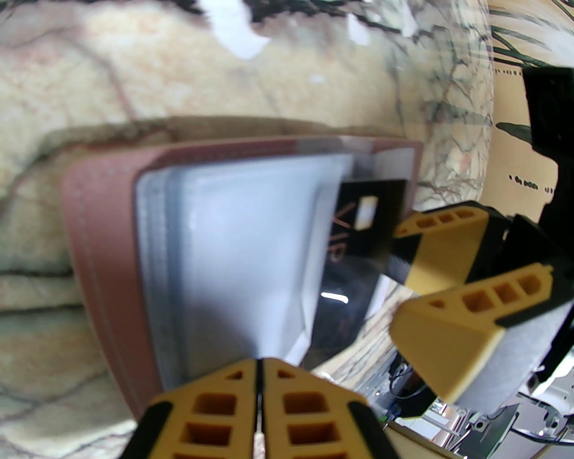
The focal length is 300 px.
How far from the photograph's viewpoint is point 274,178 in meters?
0.07

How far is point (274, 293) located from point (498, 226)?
0.386 ft

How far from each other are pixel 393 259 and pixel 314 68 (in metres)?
0.09

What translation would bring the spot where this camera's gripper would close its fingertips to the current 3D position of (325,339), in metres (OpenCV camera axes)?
(0.032, 0.004, 0.023)

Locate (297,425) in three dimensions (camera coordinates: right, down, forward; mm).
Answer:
(8, 46, 55)

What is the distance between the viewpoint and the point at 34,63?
0.04 meters

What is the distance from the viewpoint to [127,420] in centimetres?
7.4

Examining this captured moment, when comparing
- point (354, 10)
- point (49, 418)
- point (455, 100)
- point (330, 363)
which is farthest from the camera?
point (455, 100)

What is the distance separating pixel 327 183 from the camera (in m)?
0.09

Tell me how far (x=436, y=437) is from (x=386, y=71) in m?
4.86

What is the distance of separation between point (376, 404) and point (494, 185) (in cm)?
50.0

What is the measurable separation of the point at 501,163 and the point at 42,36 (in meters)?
0.71

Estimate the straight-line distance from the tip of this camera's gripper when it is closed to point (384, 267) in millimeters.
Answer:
74

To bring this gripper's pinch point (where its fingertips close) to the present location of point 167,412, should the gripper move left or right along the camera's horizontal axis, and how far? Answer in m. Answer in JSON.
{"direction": "left", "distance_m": 0.016}

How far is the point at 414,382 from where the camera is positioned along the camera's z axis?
1.986 feet

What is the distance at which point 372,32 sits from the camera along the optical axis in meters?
0.09

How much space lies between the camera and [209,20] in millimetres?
55

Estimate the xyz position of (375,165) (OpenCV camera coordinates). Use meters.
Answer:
(0.042, -0.020, 0.102)

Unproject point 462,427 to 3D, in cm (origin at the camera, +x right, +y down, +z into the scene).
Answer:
(313.6, 322.7, 280.1)

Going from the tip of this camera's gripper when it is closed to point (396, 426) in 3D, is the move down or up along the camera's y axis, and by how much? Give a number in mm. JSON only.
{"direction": "down", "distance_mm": 2272}

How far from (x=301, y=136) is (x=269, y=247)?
31mm

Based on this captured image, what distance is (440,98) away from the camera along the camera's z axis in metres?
0.16

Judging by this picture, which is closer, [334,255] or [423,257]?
[334,255]

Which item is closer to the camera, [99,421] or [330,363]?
[99,421]

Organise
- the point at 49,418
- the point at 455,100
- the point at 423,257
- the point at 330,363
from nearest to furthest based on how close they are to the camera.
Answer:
the point at 49,418 < the point at 423,257 < the point at 330,363 < the point at 455,100

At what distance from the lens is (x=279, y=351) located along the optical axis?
9.7cm

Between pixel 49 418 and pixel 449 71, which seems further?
pixel 449 71
